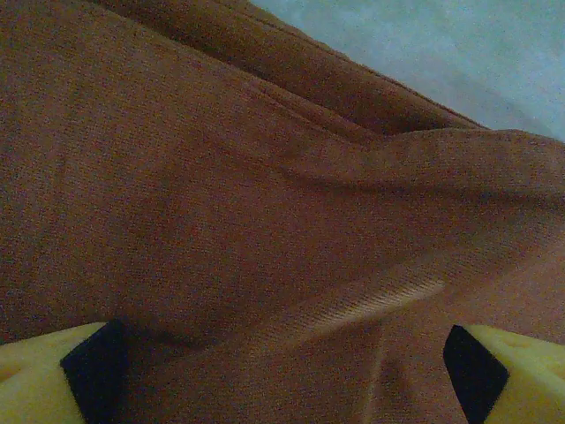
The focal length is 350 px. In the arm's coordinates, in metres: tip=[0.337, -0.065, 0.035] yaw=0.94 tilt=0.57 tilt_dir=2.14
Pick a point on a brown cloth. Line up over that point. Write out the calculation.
Brown cloth: pixel (221, 185)
Spot straight below the gripper: (276, 307)
Offset right in the image ≈ -0.018 m
Offset up in the image ≈ 0.038 m
Image right, in the arm's axes = (cos(yaw), sin(yaw)) = (cos(0.94), sin(0.94)) = (0.590, 0.808)
Image up, in the arm's axes = (-sin(yaw), cos(yaw)) = (-0.808, 0.590)
Move = offset right × image right + offset up × image up = -0.018 × (0.590, 0.808) + 0.038 × (-0.808, 0.590) = (-0.041, 0.008) m
New position = tip + move = (0.337, -0.065) + (-0.041, 0.008) = (0.296, -0.057) m
Distance to move = √((-0.041)² + 0.008²) = 0.042 m
Lined up before the move (within 0.02 m)? 0.042 ≥ 0.02, so no
